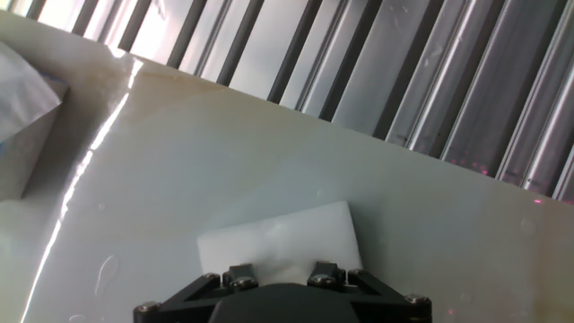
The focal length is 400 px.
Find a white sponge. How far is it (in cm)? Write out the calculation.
Location: (291, 240)
Opposite edges: (202, 270), (354, 235)
Size in pixels = √((354 - 202)² + (270 - 235)²) = 156 px
True size ≈ 10.1 cm
Depth = focal length × true size / size in pixels = 400 × 10.1 / 156 = 25.9 cm
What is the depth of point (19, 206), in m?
0.305
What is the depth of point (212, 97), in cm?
29.5
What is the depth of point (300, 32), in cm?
29.4
